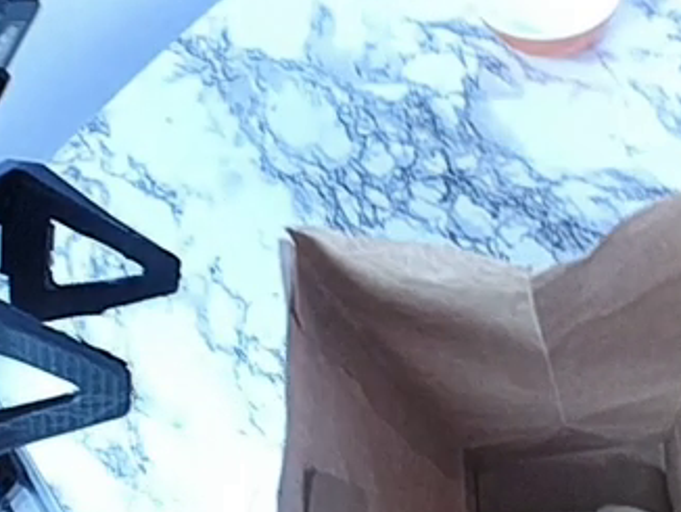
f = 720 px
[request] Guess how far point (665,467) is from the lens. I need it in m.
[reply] about 0.342 meters
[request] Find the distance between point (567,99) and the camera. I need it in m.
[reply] about 0.531 meters
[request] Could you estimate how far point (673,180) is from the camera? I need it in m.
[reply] about 0.474 meters
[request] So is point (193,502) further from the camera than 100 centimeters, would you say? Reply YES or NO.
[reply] NO
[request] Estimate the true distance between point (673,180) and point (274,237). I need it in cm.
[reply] about 30.1 centimeters
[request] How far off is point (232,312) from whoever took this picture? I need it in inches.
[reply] about 21.1 inches
